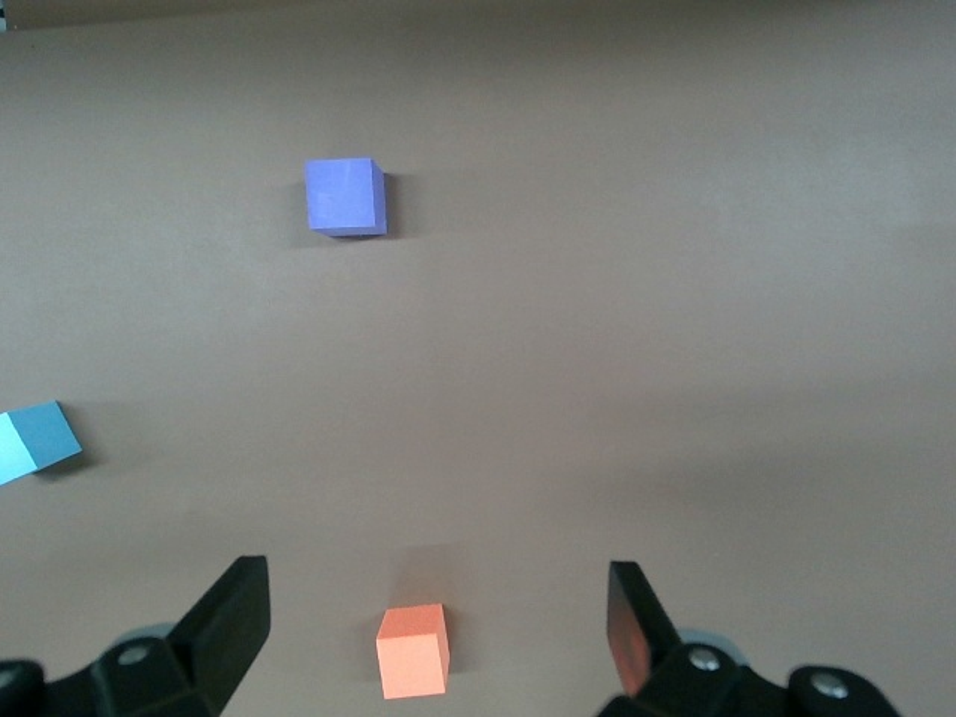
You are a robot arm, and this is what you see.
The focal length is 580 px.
how much do we translate the arm in the plane at right angles to the fingers to target the blue block at (344, 187)
A rough figure will do.

Translate 11 centimeters left and 17 centimeters up.

please estimate depth for the blue block at (344, 187)
A rough figure will do.

Around 51 centimeters.

